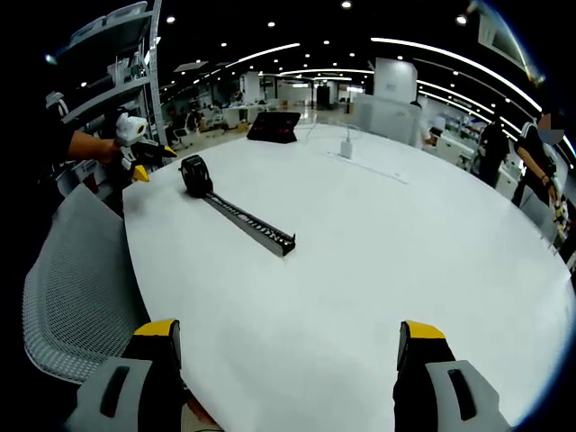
Of the blade @ (x=247, y=220) and the point at (x=263, y=376), the more remote from the camera is the blade @ (x=247, y=220).
The point at (x=190, y=245) has a depth from the camera of 266mm.
The z-distance from the camera to the point at (x=427, y=104) is 3074mm.
The point at (x=443, y=187) is at a depth of 425mm.
Looking through the camera, the point at (x=190, y=259) is about 244mm away.
The distance from the camera to the point at (x=274, y=203) is 343mm.
The point at (x=132, y=212) sits 354mm from the camera.
The blade @ (x=247, y=220) and the point at (x=132, y=212) sit about 332mm from each other.
